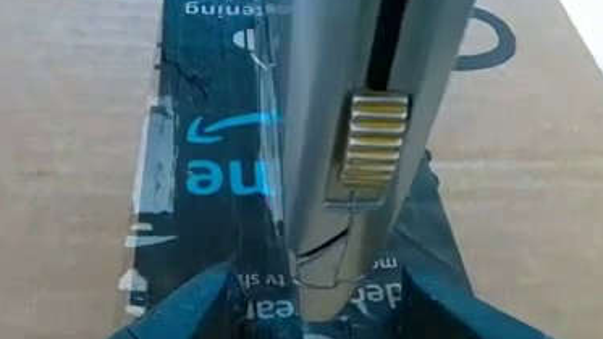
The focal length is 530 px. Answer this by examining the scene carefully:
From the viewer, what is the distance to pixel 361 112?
6.9 cm

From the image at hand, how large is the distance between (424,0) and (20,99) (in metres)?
0.112

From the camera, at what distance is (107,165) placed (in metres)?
0.122

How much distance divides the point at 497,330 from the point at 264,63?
0.096 meters

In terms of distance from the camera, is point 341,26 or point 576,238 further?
point 576,238

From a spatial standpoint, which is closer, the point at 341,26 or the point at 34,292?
the point at 341,26

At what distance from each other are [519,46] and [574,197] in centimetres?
5.7

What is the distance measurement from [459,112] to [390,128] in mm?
86

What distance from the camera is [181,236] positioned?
11.3cm

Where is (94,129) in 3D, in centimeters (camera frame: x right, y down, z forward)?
(-5.2, -1.0, 12.8)

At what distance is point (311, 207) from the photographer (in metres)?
0.084

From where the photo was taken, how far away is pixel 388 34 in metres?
0.064

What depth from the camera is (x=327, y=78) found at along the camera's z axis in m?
0.069

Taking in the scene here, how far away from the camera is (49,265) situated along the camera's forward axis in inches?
4.17

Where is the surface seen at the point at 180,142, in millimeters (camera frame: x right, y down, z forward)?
(-30, -6, 128)

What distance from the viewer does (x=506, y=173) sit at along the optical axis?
13.9 cm

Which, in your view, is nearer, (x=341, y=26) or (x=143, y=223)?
(x=341, y=26)

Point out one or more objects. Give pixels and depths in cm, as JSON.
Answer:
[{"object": "black printed tape strip", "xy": [209, 139], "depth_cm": 13.0}, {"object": "grey box cutter", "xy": [388, 58], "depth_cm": 6.6}]
